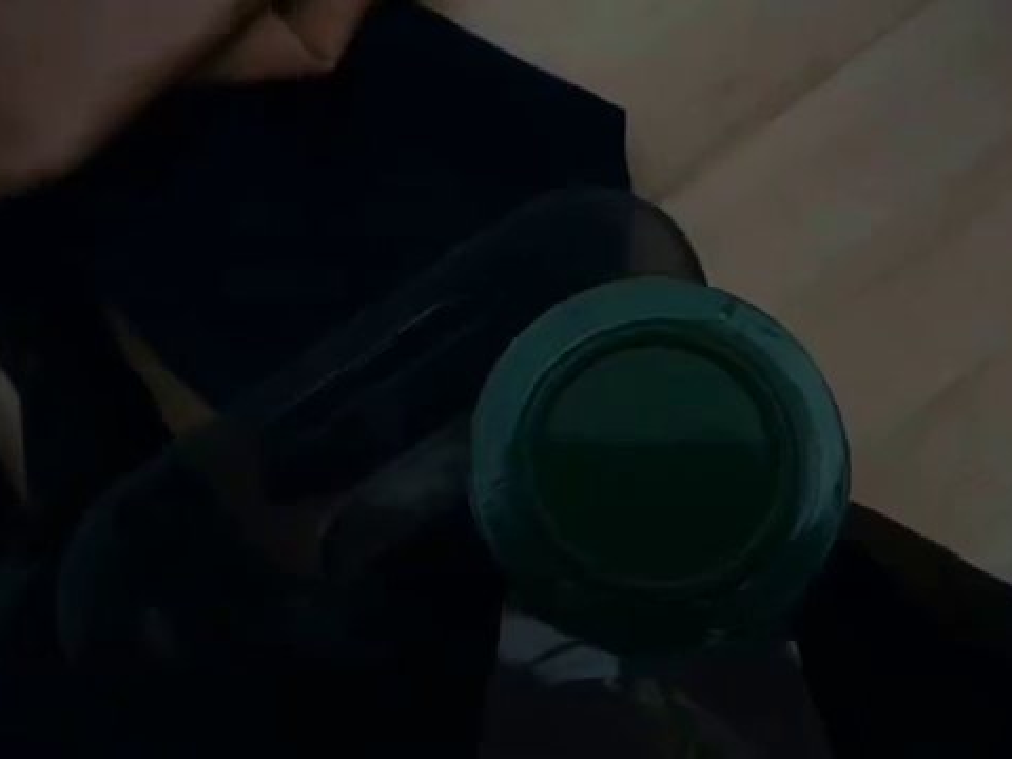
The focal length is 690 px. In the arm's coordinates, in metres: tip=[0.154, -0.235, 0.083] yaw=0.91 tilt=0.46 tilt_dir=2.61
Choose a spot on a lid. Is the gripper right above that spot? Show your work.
Lid: at (656, 452)
Where the gripper would land: (635, 504)
Offset right in the picture ~ 0.002 m
Offset up in the picture ~ 0.008 m
Picture right, in the arm's axes = (cos(yaw), sin(yaw)) = (cos(0.91), sin(0.91)) = (0.614, 0.790)
Picture up, in the arm's axes = (-sin(yaw), cos(yaw)) = (-0.790, 0.614)
Move = offset right * picture right + offset up * picture up = 0.002 * (0.614, 0.790) + 0.008 * (-0.790, 0.614) = (-0.005, 0.006) m
Goal = tip + move = (0.154, -0.235) + (-0.005, 0.006) = (0.149, -0.229) m
Distance to move = sqrt((-0.005)**2 + 0.006**2) = 0.008 m
Lined up (within 0.02 m)? 0.008 < 0.02, so yes
